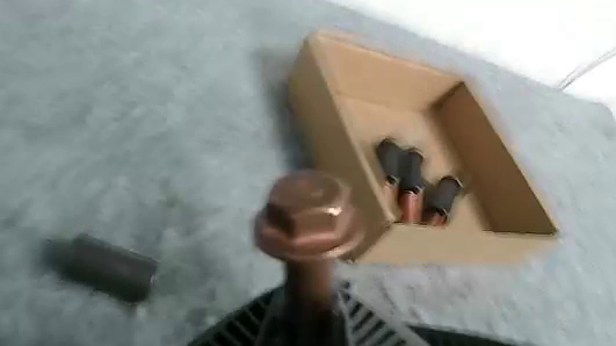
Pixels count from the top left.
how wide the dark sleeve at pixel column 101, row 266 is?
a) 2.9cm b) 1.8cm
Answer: b) 1.8cm
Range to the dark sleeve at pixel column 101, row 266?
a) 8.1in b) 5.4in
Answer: a) 8.1in
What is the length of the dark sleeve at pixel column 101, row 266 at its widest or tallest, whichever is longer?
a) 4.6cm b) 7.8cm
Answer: a) 4.6cm
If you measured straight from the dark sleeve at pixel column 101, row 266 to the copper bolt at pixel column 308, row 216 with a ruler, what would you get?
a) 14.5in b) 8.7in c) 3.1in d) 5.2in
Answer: d) 5.2in
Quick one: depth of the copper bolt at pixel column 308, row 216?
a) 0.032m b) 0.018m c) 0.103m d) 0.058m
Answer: c) 0.103m
